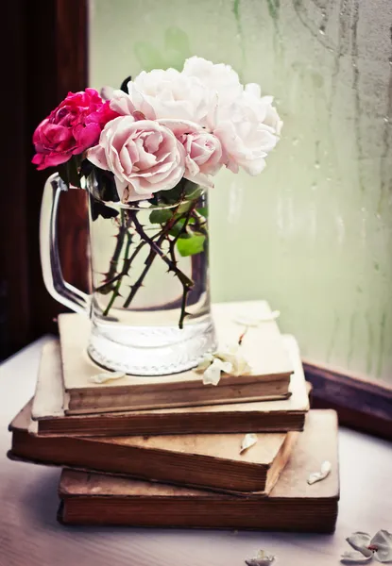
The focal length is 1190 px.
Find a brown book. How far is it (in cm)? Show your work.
Pixel: (164, 457)
Endpoints: (14, 443), (283, 466)
Apparent size = √((283 − 14)² + (466 − 443)²) = 270 px
Real size ≈ 17.8 cm
Distance from the camera = focal length × real size ÷ apparent size = 1190 × 17.8 ÷ 270 = 78.5 cm
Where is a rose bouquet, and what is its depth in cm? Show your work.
Pixel: (158, 158)
Endpoints: (95, 291), (235, 74)
Apparent size = √((235 − 95)² + (291 − 74)²) = 258 px
Real size ≈ 16.2 cm
Distance from the camera = focal length × real size ÷ apparent size = 1190 × 16.2 ÷ 258 = 74.7 cm
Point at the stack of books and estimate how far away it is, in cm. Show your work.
Pixel: (184, 438)
Endpoints: (11, 424), (334, 452)
Apparent size = √((334 − 11)² + (452 − 424)²) = 324 px
Real size ≈ 21.5 cm
Distance from the camera = focal length × real size ÷ apparent size = 1190 × 21.5 ÷ 324 = 79.0 cm
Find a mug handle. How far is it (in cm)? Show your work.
Pixel: (53, 250)
Endpoints: (49, 176), (68, 307)
Apparent size = √((68 − 49)² + (307 − 176)²) = 132 px
Real size ≈ 9.4 cm
Distance from the camera = focal length × real size ÷ apparent size = 1190 × 9.4 ÷ 132 = 84.7 cm
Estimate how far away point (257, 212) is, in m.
0.94
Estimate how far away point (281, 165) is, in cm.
91.7
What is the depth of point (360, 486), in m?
0.84
